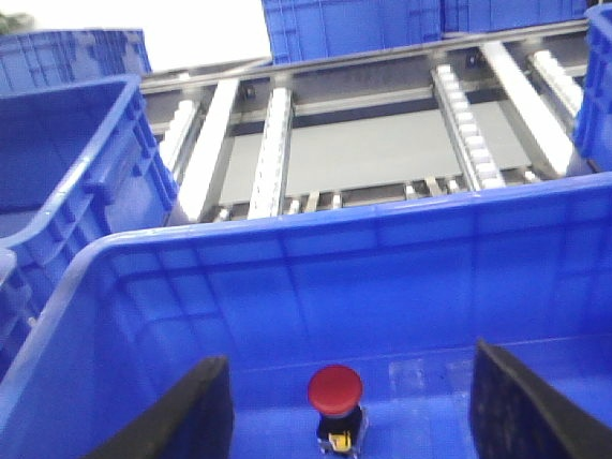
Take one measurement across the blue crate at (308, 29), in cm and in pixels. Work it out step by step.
Actual size ≈ 39.4 cm
Edge pixels: (268, 31), (441, 31)
Size in pixels = 441 - 268 = 173 px
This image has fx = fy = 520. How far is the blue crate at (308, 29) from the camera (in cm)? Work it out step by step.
Depth = focal length * actual size / size in pixels = 520 * 39.4 / 173 = 118.4 cm
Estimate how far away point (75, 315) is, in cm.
34.0
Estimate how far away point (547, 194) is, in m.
0.352
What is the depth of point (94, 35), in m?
1.451
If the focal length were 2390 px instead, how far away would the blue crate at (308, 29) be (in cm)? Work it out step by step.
Depth = focal length * actual size / size in pixels = 2390 * 39.4 / 173 = 544.3 cm
